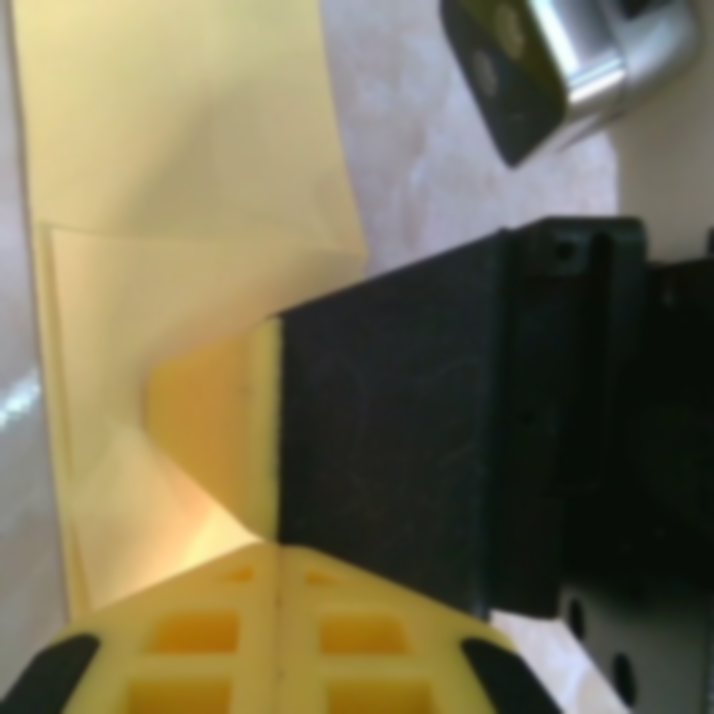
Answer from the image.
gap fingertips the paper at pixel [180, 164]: 4 inches.
